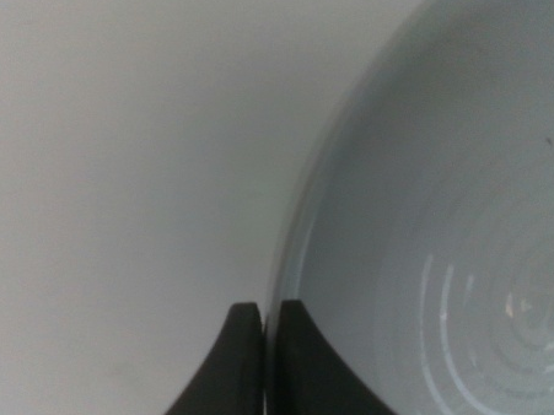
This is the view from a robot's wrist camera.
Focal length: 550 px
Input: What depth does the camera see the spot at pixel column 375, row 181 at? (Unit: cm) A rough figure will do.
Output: Its depth is about 15 cm.
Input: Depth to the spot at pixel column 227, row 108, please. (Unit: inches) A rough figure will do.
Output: It's 11 in away.
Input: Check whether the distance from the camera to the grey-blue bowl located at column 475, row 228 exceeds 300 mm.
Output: No
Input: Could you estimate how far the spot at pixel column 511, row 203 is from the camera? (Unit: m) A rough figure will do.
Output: 0.15 m or so.
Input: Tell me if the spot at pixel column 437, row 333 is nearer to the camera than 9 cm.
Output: No
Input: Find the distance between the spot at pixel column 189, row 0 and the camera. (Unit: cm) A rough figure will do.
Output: About 27 cm from the camera.
